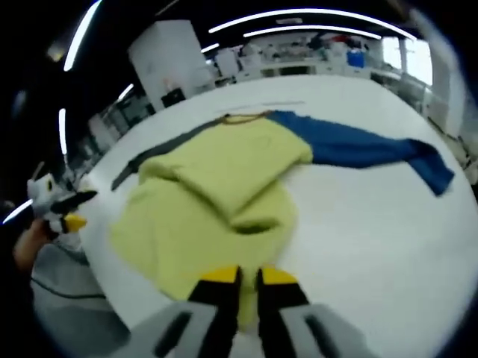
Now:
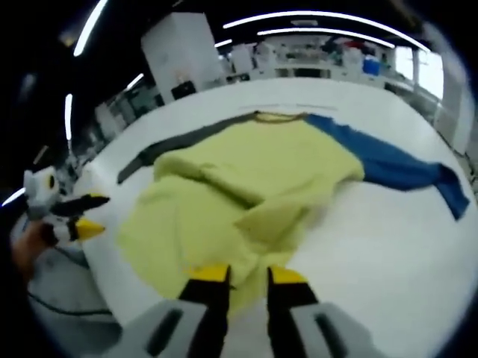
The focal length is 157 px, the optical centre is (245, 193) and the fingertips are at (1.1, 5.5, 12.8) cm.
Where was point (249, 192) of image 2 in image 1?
[206, 188]
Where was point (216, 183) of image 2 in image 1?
[182, 181]
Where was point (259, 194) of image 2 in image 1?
[214, 189]
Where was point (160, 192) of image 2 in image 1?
[143, 192]
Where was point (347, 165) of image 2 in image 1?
[295, 152]
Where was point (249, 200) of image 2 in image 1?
[206, 194]
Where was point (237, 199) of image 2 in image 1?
[199, 195]
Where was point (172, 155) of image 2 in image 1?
[153, 160]
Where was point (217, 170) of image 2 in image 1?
[183, 169]
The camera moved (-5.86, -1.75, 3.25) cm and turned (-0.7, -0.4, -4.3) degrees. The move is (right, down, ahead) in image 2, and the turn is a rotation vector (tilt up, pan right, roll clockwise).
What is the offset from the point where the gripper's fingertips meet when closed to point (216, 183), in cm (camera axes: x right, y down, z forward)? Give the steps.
In image 1: (182, 181)
Lens distortion: too large to triangulate
Estimated depth ≈ 20.4 cm
Right of the camera = (x − centre x) × depth ÷ focal length = (216 − 245) × 20.4 ÷ 157 = -3.8 cm
Down from the camera = (y − centre y) × depth ÷ focal length = (183 − 193) × 20.4 ÷ 157 = -1.3 cm
Offset = (right, down, depth) − fingertips = (-3.8, -1.3, 20.4) − (1.1, 5.5, 12.8) = (-4.9, -6.8, 7.6) cm
Is that point where the fingertips would close? no
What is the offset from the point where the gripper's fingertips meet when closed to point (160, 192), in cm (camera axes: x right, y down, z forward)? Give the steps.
In image 1: (143, 192)
Lens distortion: too large to triangulate
Estimated depth ≈ 23.7 cm
Right of the camera ≈ -14.1 cm
Down from the camera ≈ -0.2 cm
Offset = (right, down, depth) − fingertips = (-14.1, -0.2, 23.7) − (1.1, 5.5, 12.8) = (-15.2, -5.7, 10.9) cm
Is that point where the fingertips would close? no
